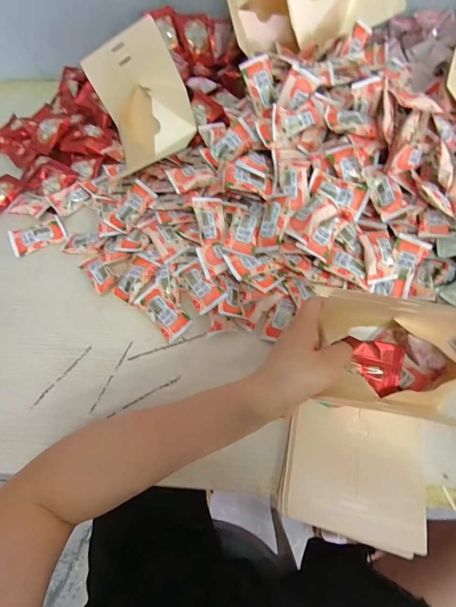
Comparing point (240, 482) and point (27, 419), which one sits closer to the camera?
point (240, 482)

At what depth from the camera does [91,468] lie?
0.840 ft

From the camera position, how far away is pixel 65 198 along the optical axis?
48.4cm

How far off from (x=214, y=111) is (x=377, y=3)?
26.3cm

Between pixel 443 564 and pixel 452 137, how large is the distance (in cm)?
65.8

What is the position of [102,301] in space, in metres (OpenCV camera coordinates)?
(-0.164, -0.003, 0.421)

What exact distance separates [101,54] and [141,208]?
23.3 cm

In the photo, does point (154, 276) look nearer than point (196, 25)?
Yes

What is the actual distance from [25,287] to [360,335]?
1.433ft

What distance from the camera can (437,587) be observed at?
1.681 ft

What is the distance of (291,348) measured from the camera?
0.279 m

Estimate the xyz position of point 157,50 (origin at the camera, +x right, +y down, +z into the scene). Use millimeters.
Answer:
(-99, -353, 447)

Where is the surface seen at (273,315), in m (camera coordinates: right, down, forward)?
(0.056, 0.014, 0.393)

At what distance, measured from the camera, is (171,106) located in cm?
46.0

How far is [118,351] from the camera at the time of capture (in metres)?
0.393

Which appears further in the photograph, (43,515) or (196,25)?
(196,25)

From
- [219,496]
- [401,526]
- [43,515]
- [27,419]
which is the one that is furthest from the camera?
[219,496]

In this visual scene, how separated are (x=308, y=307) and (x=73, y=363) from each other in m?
0.284

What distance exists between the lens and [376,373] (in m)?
0.314

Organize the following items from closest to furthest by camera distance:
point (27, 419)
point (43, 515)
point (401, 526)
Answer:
1. point (43, 515)
2. point (401, 526)
3. point (27, 419)

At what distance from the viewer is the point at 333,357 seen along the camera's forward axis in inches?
10.95

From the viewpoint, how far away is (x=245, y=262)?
15.26 inches

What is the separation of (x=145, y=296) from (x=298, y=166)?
9.97 inches
